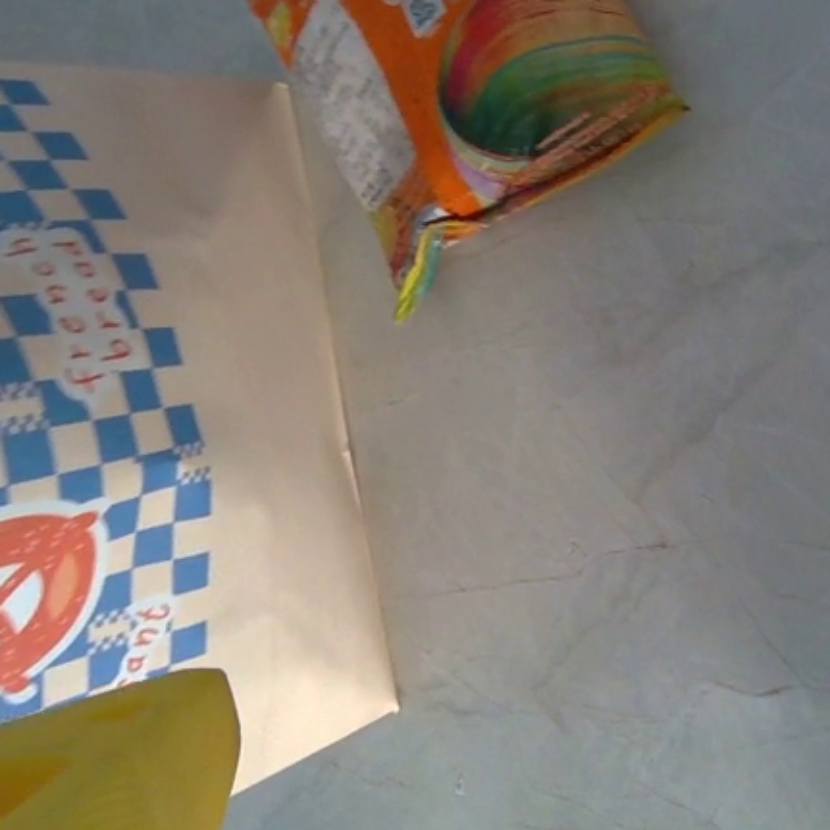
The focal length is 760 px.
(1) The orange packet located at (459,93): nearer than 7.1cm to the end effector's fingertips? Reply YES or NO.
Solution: NO.
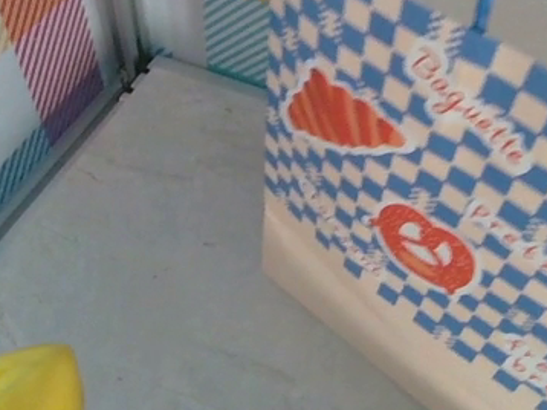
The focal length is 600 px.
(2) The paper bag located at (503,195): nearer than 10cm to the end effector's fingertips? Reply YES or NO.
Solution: NO.
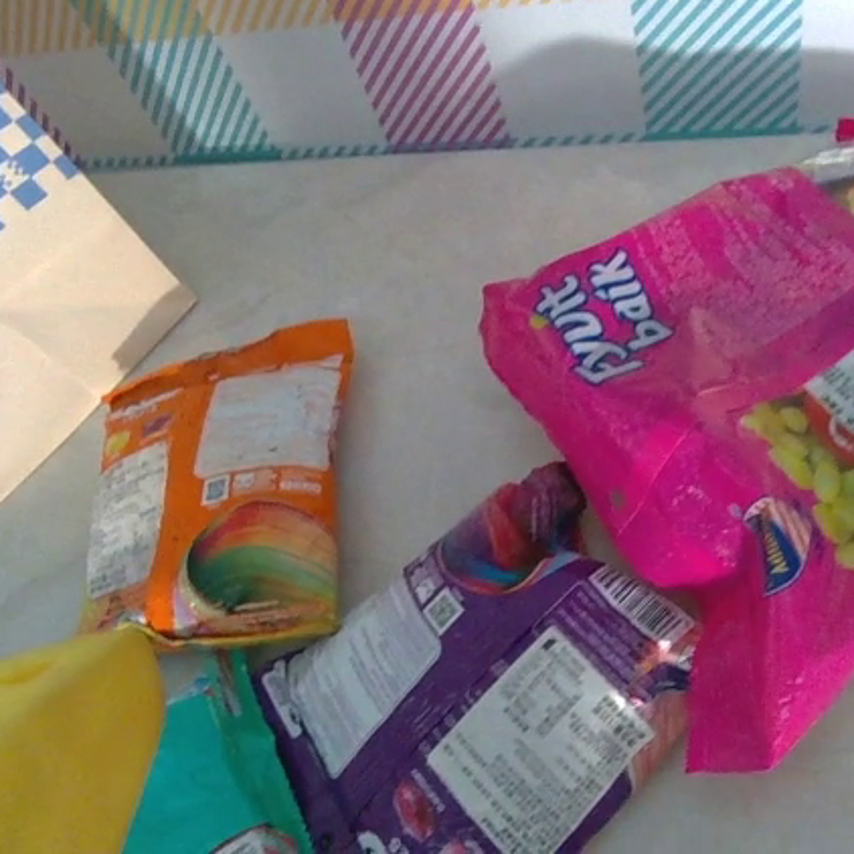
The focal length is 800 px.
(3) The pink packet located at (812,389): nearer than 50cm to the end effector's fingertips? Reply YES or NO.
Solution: YES.
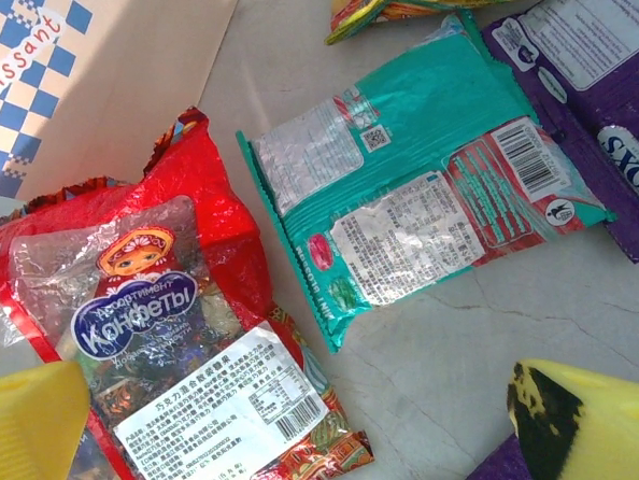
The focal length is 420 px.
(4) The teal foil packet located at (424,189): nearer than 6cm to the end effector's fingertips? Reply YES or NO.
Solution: NO.
